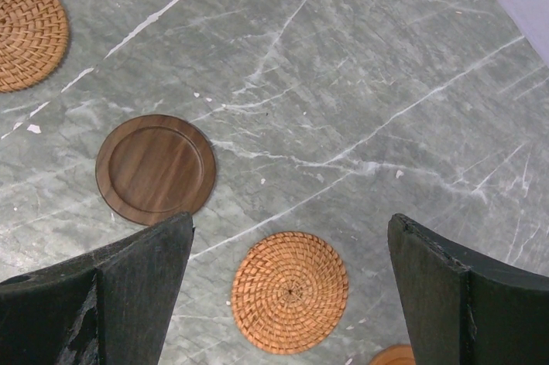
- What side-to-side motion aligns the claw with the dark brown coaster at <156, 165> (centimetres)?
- 11.2 cm to the left
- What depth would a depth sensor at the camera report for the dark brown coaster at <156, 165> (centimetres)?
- Roughly 26.9 cm
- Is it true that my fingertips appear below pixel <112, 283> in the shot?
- No
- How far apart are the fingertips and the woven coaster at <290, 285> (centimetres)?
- Roughly 16.7 cm
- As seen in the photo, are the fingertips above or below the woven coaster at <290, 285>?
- Above
